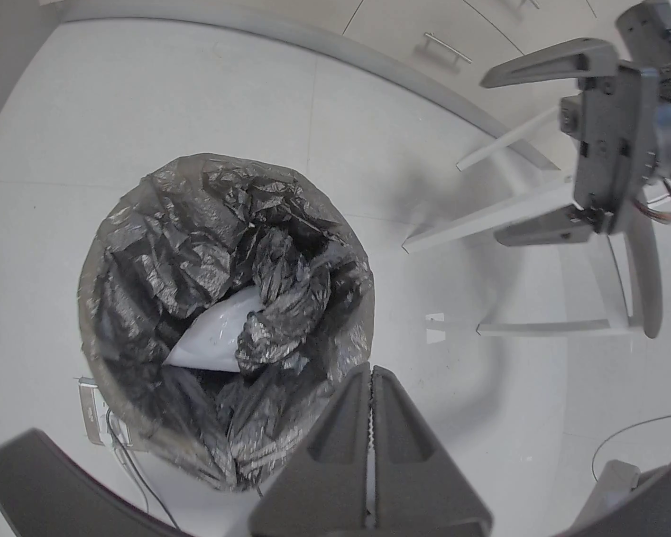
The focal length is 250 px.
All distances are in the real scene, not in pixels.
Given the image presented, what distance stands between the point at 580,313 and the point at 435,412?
3.217ft

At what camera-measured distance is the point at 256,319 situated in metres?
0.213

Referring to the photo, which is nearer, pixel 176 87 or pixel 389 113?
pixel 176 87

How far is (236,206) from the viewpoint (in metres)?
0.185

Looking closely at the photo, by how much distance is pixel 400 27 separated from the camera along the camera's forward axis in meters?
0.382

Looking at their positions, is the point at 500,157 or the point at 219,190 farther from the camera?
the point at 500,157

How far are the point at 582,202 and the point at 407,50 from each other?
0.589 metres

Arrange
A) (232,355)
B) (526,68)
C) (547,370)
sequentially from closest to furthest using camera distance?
(526,68) → (232,355) → (547,370)

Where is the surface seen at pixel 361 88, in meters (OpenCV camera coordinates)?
(0.059, -0.481, 0.558)

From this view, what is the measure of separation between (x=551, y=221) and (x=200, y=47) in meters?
0.714

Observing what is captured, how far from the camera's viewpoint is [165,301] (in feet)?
0.604

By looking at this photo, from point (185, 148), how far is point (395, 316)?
0.529 meters

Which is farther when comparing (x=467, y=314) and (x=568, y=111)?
(x=467, y=314)

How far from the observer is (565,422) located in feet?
2.724

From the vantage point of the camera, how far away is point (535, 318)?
29.99 inches

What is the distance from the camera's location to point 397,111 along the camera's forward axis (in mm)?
596

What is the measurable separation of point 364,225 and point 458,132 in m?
0.549

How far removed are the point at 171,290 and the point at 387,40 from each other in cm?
64.6

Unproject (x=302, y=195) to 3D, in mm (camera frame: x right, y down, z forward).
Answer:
(-27, -59, 195)

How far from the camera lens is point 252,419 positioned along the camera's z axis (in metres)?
0.174

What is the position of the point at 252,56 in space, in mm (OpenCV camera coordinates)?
(-214, -486, 445)

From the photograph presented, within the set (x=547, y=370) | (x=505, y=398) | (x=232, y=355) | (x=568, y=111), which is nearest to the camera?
(x=568, y=111)

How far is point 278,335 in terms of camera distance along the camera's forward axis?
21.4 cm
